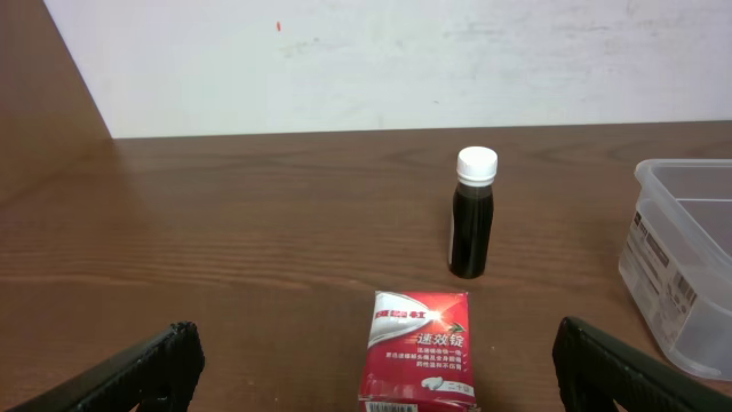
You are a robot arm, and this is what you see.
Q1. Measure how far the red box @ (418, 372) is from the gripper's fingertips. I need it in inches. Reply in plain English.
A1. The separation between the fingertips and the red box measures 4.7 inches.

Q2. What's the approach-axis offset to the bottle from the fingertips in inches? Reply in plain English.
A2. The approach-axis offset between the TCP and the bottle is 7.5 inches.

Q3. Determine how far the end effector tips are from the white cap. I need it in inches. Reply in plain English.
A3. Straight-line range from the fingertips to the white cap: 8.2 inches.

Q4. How far to the left or right of where the gripper is pointing is the white printed sticker @ (661, 291) in inches? Reply in plain English.
A4. The sideways correction needed to align the end effector with the white printed sticker @ (661, 291) is 7.8 inches to the right.

Q5. Is it a move to the right to line the TCP up with the bottle?
A5. yes

Q6. how much left or right till im lined up with the container @ (675, 258)
I need it in inches. Reply in plain English.
A6. Lining my fingers up with the container @ (675, 258) takes a sideways move of 7.6 inches to the right.

Q7. How far past the fingertips, in the pointing direction, is the container @ (675, 258) in inches? Reply in plain English.
A7. To be level with the container @ (675, 258), the gripper must still advance 4.8 inches.

